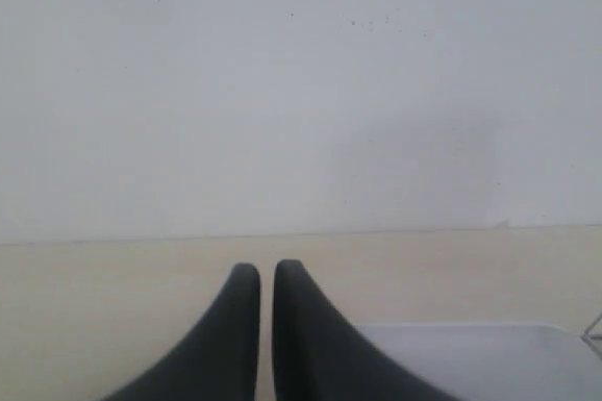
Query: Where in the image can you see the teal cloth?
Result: The camera can't see the teal cloth from here.
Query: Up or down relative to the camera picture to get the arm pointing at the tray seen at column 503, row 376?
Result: down
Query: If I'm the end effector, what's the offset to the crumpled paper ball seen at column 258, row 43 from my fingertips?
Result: I can't find the crumpled paper ball in this picture.
